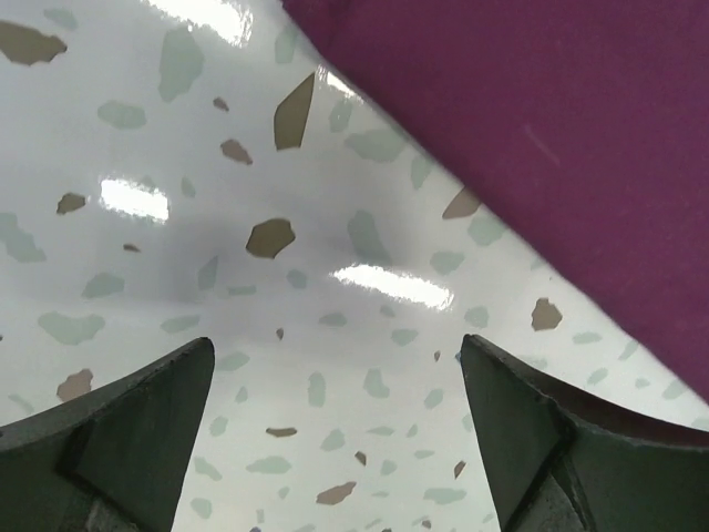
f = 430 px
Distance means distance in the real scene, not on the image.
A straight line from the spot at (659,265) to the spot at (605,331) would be 0.039 m long.
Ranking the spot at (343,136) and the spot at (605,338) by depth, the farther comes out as the spot at (605,338).
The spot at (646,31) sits 0.153 m from the camera.
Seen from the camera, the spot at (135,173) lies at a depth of 0.143 m.
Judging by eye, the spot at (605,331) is 0.211 m from the camera.
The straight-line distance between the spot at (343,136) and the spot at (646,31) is 0.115 m.
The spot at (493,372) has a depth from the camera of 0.114 m.
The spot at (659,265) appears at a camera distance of 0.197 m.
